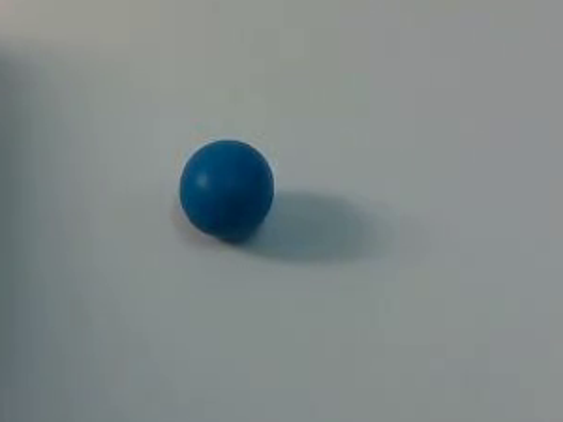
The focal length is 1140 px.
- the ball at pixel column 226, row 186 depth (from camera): 478 mm.
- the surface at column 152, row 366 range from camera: 450 mm.
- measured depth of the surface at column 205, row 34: 599 mm.
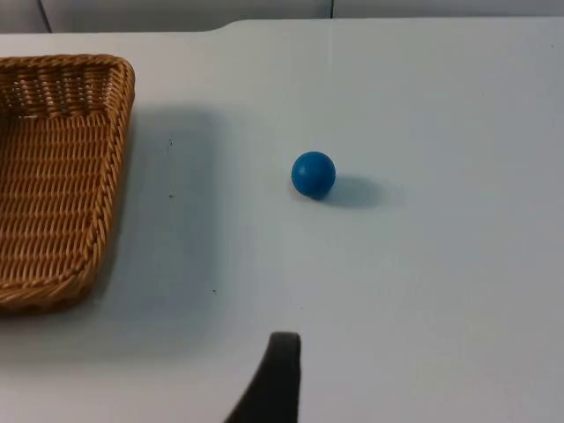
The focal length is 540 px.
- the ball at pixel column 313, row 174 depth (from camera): 475 mm.
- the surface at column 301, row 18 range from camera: 757 mm.
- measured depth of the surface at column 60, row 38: 658 mm.
